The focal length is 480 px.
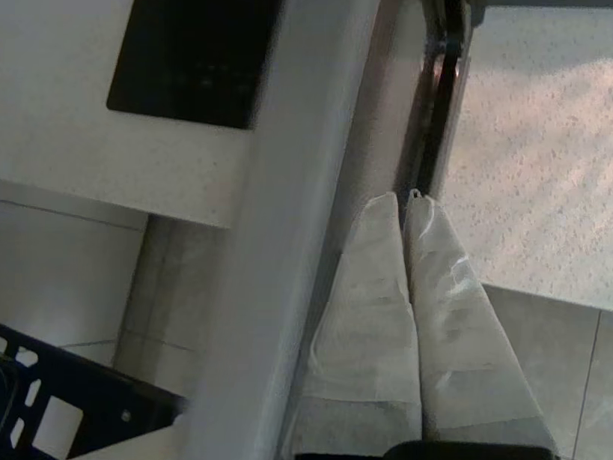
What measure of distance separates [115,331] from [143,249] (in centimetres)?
21.5

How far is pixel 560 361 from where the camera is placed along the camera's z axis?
1.128 m

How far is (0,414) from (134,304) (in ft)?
2.639

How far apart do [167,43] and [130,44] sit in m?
0.046

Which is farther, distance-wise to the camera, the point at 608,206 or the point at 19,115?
the point at 19,115

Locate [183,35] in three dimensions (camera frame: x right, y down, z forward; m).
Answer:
(-0.127, -0.203, 0.519)

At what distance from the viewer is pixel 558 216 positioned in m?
0.377

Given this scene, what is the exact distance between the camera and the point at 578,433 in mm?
1109

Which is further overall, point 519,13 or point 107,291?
point 107,291

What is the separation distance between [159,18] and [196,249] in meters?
0.828

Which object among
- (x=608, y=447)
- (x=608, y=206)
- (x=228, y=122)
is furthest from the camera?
(x=608, y=447)

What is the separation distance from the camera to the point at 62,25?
58.1 cm

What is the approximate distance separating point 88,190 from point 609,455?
122.4 cm

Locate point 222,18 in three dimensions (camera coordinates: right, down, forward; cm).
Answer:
(-8.4, -21.6, 50.5)

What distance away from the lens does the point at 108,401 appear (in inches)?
20.93

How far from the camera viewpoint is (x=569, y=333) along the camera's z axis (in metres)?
1.128

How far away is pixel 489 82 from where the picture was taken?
408 millimetres

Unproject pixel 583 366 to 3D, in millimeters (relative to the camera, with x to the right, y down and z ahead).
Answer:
(672, 332, 1102)

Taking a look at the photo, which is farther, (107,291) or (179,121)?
(107,291)

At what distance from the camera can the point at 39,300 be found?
1028mm

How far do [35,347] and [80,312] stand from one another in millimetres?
607

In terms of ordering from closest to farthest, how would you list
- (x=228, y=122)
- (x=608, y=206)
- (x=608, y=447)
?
(x=608, y=206) < (x=228, y=122) < (x=608, y=447)

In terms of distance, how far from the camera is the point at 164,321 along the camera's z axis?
1.318 meters
